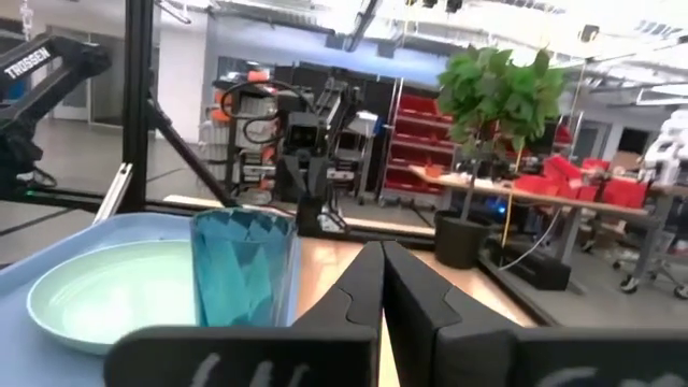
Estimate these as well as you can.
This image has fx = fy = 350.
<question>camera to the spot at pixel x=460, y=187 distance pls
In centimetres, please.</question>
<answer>256.5</answer>
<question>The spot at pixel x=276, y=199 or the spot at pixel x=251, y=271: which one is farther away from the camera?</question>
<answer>spot at pixel x=276, y=199</answer>
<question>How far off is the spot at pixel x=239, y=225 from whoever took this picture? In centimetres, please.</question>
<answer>32.6</answer>
